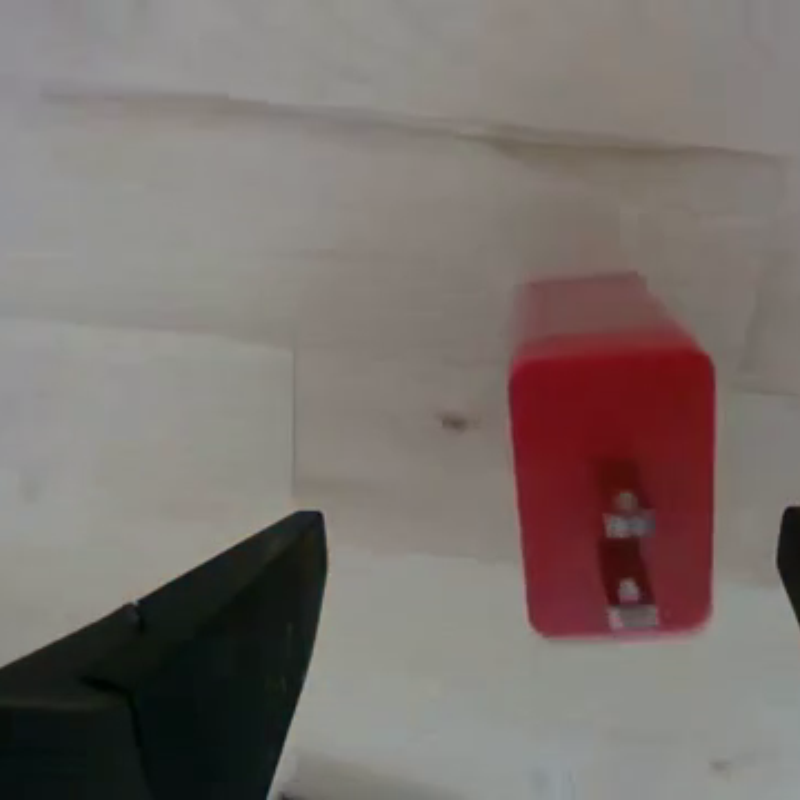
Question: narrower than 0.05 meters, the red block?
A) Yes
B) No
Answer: A

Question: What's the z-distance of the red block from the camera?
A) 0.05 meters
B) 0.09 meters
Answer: B

